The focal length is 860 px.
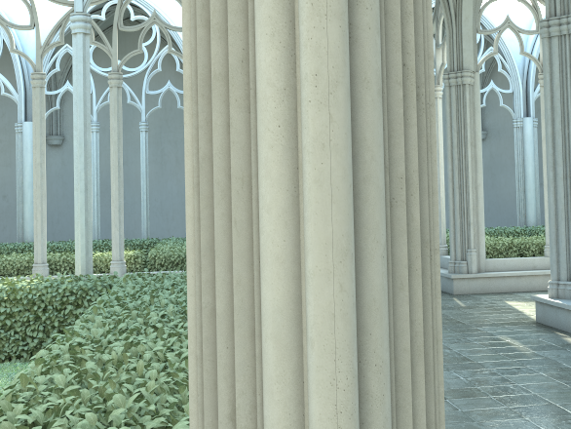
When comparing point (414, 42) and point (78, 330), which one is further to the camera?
point (78, 330)

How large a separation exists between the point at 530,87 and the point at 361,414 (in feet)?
78.2

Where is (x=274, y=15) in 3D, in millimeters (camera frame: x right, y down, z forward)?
(-28, -504, 2171)

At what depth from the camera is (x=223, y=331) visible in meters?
2.29

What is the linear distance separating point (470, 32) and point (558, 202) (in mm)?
5470

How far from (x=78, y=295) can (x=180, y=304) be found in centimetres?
309

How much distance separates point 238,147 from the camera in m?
2.26

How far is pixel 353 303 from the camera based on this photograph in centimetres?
212

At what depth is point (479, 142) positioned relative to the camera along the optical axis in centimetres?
1579

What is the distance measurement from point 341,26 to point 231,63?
1.07ft

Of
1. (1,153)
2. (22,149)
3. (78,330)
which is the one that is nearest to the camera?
(78,330)

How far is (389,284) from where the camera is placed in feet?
7.45

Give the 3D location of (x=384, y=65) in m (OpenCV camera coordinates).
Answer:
(0.26, -0.39, 2.27)

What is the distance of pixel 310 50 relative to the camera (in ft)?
6.88

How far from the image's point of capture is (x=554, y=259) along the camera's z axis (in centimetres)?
1122

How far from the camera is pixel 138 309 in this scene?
6.44m

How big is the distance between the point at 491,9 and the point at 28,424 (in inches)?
984

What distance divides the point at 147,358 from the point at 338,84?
2641 mm

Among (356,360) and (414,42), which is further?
(414,42)

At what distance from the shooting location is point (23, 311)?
376 inches

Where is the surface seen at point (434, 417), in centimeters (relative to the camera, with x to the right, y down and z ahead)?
(41, 56, 239)

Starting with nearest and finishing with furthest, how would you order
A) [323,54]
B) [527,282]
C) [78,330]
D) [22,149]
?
[323,54] < [78,330] < [527,282] < [22,149]

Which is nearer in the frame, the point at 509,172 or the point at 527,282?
the point at 527,282
